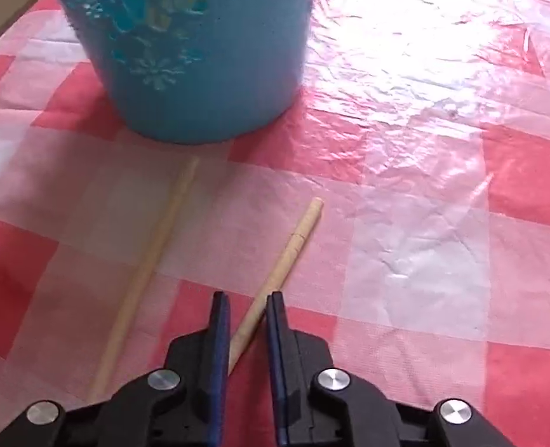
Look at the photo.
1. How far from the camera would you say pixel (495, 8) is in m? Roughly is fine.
0.23 m
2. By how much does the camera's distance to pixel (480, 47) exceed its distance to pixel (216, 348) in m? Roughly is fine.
0.11 m
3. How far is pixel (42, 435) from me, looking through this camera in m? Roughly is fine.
0.05 m
